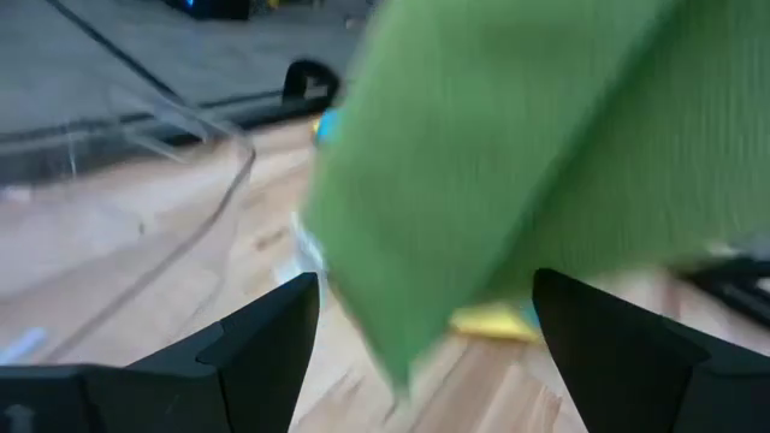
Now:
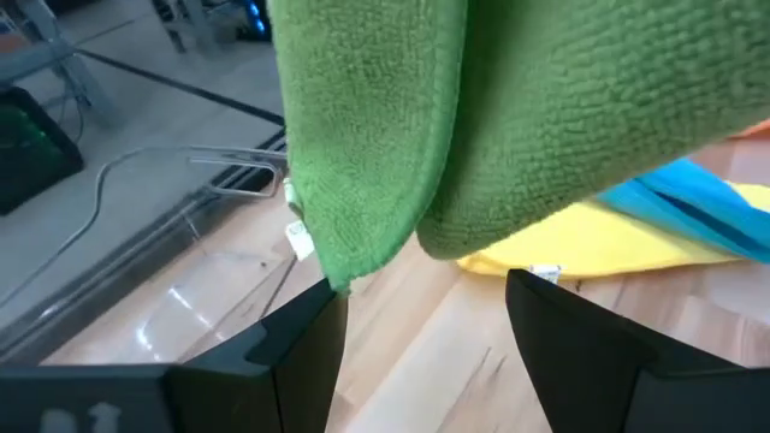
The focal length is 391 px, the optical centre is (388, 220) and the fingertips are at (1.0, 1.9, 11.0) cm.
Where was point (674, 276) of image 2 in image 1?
[507, 345]
